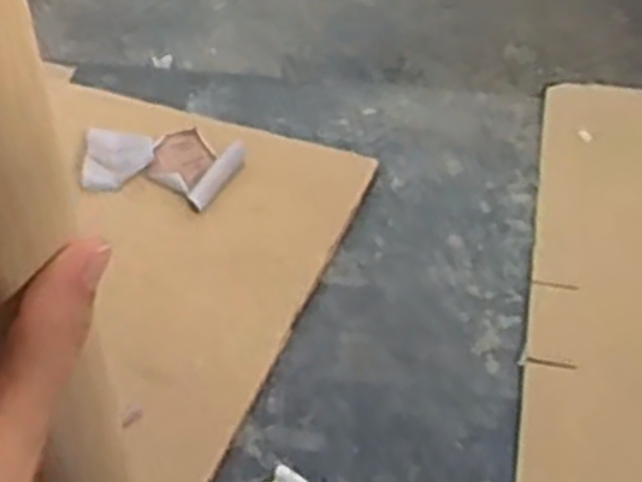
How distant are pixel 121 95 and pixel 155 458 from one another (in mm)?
663

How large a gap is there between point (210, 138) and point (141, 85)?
0.22 metres

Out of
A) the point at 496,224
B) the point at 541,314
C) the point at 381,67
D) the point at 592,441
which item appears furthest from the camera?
the point at 381,67

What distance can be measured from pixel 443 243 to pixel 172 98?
1.726 ft

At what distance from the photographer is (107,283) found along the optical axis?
1.24 m

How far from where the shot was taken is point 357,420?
1.14m

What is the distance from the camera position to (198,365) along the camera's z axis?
3.854 feet

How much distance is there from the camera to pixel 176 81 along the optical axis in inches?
62.34

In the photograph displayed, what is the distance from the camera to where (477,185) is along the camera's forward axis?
139.3cm

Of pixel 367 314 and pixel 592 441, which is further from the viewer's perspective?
pixel 367 314

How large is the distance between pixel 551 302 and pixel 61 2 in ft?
6.67

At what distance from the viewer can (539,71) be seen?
2537 millimetres

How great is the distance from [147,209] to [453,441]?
20.98 inches

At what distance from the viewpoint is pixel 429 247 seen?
130.3 cm

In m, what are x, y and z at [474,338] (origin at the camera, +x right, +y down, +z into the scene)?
(0.187, 0.119, 1.211)

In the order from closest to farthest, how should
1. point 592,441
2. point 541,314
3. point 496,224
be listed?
point 592,441 → point 541,314 → point 496,224

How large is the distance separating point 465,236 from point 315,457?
1.261ft

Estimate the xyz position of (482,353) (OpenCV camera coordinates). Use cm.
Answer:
(19.5, 13.6, 119.3)

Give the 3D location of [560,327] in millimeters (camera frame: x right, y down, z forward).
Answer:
(288, 105, 1198)

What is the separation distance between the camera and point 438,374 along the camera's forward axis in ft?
3.86

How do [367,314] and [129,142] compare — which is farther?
[129,142]

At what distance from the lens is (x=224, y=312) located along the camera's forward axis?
123.4cm

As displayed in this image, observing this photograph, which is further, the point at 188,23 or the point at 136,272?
the point at 188,23
